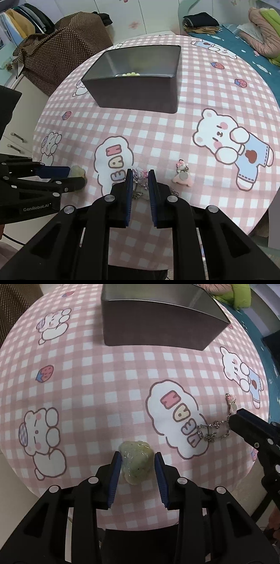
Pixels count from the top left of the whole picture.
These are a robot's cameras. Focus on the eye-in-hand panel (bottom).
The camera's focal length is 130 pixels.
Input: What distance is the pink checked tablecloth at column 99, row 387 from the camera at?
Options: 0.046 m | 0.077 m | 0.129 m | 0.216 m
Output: 0.129 m
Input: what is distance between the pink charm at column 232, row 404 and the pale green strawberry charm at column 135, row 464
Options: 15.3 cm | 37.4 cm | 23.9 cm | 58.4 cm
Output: 15.3 cm
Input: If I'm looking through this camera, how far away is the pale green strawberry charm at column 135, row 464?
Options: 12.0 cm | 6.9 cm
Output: 12.0 cm
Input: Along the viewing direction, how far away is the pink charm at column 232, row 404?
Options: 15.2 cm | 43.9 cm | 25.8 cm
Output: 15.2 cm
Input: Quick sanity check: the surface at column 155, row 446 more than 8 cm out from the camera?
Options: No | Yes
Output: Yes
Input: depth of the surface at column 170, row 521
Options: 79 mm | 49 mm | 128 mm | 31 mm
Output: 128 mm
